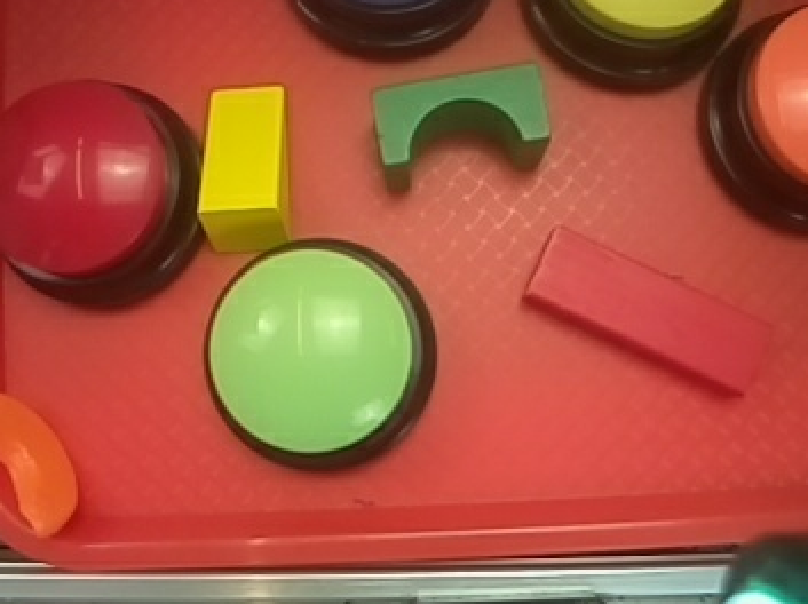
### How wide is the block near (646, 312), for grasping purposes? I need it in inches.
1.2 in.

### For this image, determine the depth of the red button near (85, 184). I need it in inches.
10.3 in.

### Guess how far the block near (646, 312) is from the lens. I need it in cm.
27.6 cm.

